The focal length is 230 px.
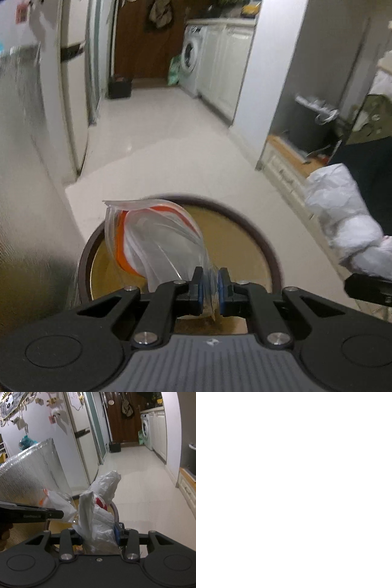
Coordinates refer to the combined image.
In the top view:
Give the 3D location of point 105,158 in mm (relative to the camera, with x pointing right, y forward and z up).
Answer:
(-555, 1297, 237)

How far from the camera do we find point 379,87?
0.596m

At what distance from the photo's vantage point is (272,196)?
1.211 metres

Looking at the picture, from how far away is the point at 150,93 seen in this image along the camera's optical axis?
93.60 inches

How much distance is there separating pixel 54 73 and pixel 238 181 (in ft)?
3.638

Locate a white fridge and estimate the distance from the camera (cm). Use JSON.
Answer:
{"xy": [74, 90], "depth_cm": 95.6}

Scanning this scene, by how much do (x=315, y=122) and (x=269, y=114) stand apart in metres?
0.288

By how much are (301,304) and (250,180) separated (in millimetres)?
1257

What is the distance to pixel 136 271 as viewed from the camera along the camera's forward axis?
0.468 feet

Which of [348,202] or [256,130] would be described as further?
[256,130]

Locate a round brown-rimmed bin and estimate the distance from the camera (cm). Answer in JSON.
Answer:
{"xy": [261, 241], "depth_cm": 29.7}

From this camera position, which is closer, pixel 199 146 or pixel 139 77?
pixel 199 146

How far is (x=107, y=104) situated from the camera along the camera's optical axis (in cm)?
201.0

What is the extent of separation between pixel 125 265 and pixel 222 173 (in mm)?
1192

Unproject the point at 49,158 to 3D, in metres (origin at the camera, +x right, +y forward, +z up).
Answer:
(-0.283, 0.365, 0.079)

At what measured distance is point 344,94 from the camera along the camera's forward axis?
3.188 ft

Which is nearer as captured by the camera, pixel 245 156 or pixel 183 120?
pixel 245 156

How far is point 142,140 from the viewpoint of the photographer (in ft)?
4.935

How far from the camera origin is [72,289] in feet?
1.157
